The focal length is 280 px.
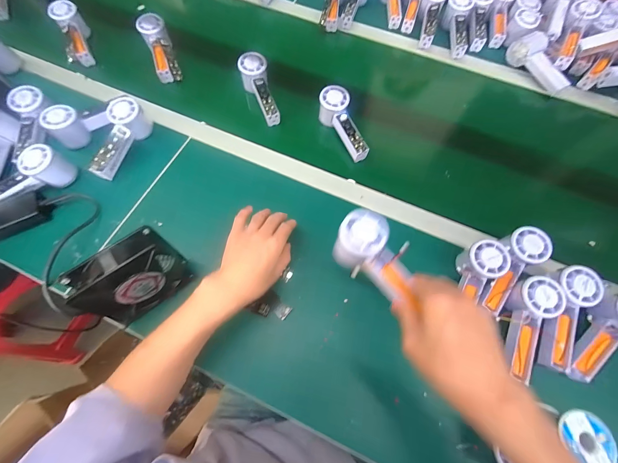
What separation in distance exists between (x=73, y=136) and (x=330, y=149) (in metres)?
0.516

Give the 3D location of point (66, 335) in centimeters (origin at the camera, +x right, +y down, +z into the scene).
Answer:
(-87.5, 37.5, 100.4)

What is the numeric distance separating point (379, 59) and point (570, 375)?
1121mm

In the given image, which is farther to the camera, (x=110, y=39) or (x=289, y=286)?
(x=110, y=39)

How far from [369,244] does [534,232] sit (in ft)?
0.964

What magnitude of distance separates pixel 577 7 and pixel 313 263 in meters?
0.800

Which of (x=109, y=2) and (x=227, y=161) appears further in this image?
(x=109, y=2)

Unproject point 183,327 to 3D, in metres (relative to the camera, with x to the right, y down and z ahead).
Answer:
(-0.148, 0.113, 0.329)

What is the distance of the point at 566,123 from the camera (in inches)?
31.62

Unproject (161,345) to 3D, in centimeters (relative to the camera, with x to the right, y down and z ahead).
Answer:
(-17.2, 13.3, 32.4)

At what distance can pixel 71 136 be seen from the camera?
54.1 cm

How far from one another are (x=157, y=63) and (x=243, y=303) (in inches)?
23.00

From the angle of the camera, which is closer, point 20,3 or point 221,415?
point 221,415

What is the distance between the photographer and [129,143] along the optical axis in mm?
535

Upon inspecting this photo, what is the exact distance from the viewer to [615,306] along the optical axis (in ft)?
1.298

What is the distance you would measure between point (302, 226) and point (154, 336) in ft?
1.030

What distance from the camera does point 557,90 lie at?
0.614 m

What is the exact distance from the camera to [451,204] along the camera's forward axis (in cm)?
135.9

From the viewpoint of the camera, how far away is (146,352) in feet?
1.064

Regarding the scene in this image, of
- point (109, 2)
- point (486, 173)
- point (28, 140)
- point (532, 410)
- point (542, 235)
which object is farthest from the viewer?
point (486, 173)

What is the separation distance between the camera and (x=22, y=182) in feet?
1.564

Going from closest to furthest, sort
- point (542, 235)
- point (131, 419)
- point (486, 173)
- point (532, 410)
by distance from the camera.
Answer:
1. point (532, 410)
2. point (131, 419)
3. point (542, 235)
4. point (486, 173)

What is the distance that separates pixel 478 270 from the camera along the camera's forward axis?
41.4 cm
